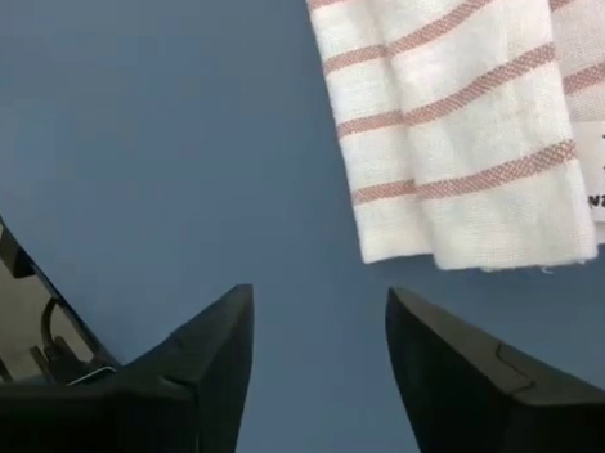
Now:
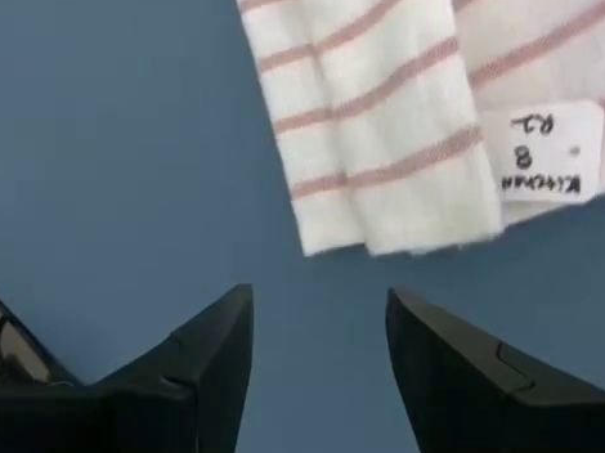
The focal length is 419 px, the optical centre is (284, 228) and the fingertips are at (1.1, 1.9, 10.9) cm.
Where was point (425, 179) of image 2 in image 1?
[506, 194]
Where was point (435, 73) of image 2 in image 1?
[526, 82]
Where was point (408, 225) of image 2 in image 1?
[484, 242]
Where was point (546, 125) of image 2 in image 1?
out of view
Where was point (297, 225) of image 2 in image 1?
[358, 232]
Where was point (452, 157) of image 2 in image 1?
[540, 173]
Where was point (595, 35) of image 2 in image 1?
out of view
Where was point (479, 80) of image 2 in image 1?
[569, 90]
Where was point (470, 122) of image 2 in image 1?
[564, 138]
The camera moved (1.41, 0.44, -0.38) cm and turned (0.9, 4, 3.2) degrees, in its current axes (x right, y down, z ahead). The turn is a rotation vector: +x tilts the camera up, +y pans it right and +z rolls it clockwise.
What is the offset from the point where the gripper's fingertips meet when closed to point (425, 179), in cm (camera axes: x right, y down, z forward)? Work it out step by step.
Match in image 1: (506, 194)
Lens distortion: small
With the camera's turn undone = (506, 194) rotated by (-0.9, -4, -3.2) degrees = (468, 191)
Shift in x = 468 − 425 = 43 px
Pixels from centre = 468 − 284 = 184 px
Depth = (focal length × move right − pixels from centre × move ahead) ÷ shift = (419 × 1.41 − 184 × (-0.38)) ÷ 43 = (590.79 − (-69.92)) ÷ 43 = 660.71 ÷ 43 = 15.4 cm
Right of the camera = (x − centre x) × depth ÷ focal length = (425 − 284) × 15.4 ÷ 419 = 5.2 cm
Down from the camera = (y − centre y) × depth ÷ focal length = (179 − 228) × 15.4 ÷ 419 = -1.8 cm
From the fingertips = (right, down, depth) − fingertips = (5.2, -1.8, 15.4) − (1.1, 1.9, 10.9) = (4.1, -3.7, 4.5) cm
Between the fingers? no
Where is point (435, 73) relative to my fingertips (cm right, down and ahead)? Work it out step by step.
Match in image 1: (526, 82)
Lens distortion: small
With the camera's turn undone = (526, 82) rotated by (-0.9, -4, -3.2) degrees = (479, 82)
Shift in x = 479 − 435 = 44 px
Pixels from centre = 479 − 284 = 195 px
Depth = (focal length × move right − pixels from centre × move ahead) ÷ shift = (419 × 1.41 − 195 × (-0.38)) ÷ 44 = (590.79 − (-74.1)) ÷ 44 = 664.89 ÷ 44 = 15.1 cm
Right of the camera = (x − centre x) × depth ÷ focal length = (435 − 284) × 15.1 ÷ 419 = 5.4 cm
Down from the camera = (y − centre y) × depth ÷ focal length = (73 − 228) × 15.1 ÷ 419 = -5.6 cm
From the fingertips = (right, down, depth) − fingertips = (5.4, -5.6, 15.1) − (1.1, 1.9, 10.9) = (4.3, -7.5, 4.2) cm
Between the fingers? no
